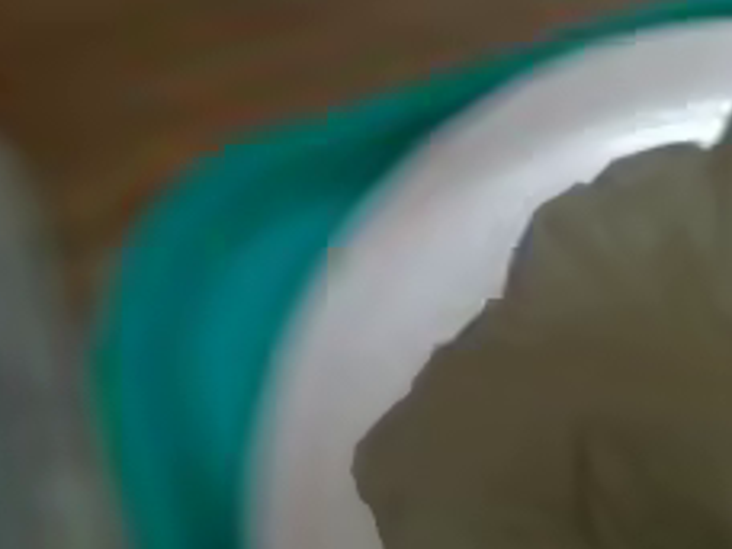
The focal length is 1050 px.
Question: distance from camera to the surface at (595, 14)? No need to be exact. Answer in a sentence.
Answer: I'd estimate 21 centimeters.

Question: What's the z-distance of the surface at (219, 380) from the camera? No need to be exact. Answer in a sentence.
Answer: The surface at (219, 380) sits about 22 centimeters away.

Question: For this image, determine the depth of the surface at (235, 152). No need to be exact. Tell me briefly.
Answer: Close to 21 centimeters.

Question: Let me know the depth of the surface at (27, 457). No need to be exact. Tell me briefly.
Answer: 22 centimeters, roughly.

